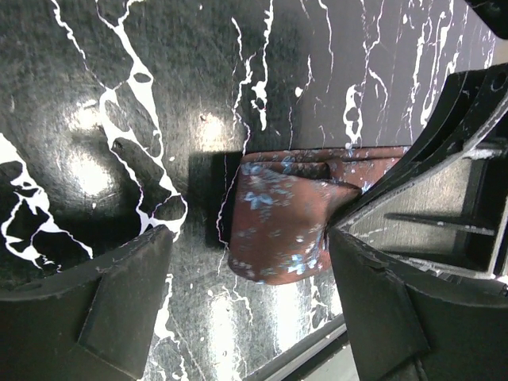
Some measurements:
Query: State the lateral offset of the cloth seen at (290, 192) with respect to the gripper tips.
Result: 18 millimetres right.
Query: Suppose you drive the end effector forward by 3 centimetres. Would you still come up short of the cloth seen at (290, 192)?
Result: nope
